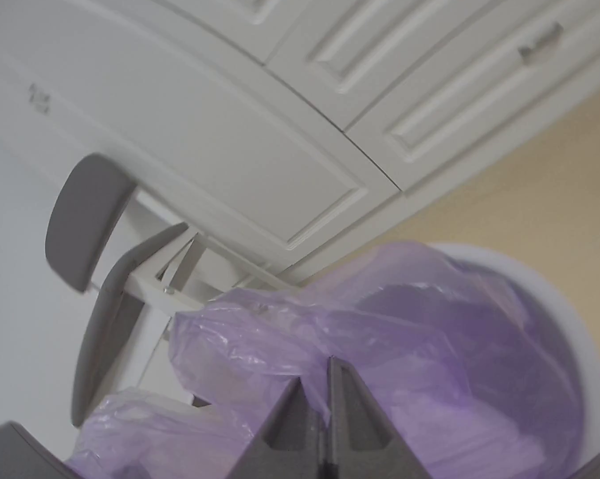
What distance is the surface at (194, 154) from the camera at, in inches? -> 19.2
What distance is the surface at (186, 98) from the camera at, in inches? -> 15.5
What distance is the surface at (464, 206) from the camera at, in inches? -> 15.6
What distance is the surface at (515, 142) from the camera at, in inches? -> 12.8
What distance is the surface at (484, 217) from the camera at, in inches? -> 13.6
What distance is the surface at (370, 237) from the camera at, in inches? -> 23.5
